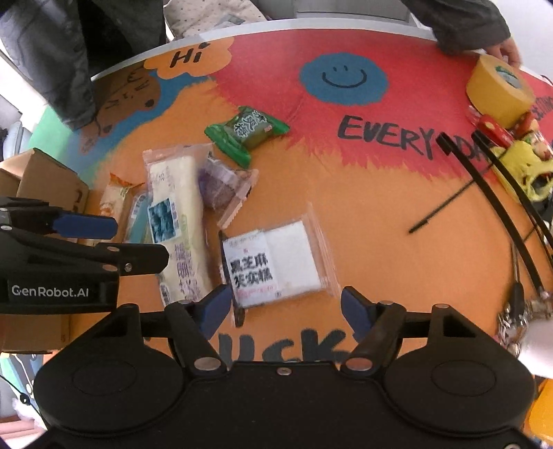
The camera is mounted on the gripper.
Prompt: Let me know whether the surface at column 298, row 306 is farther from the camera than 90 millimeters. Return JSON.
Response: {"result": true}

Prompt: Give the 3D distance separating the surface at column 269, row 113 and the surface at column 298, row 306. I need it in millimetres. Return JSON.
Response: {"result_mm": 180}

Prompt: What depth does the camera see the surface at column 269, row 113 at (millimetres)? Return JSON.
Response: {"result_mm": 235}

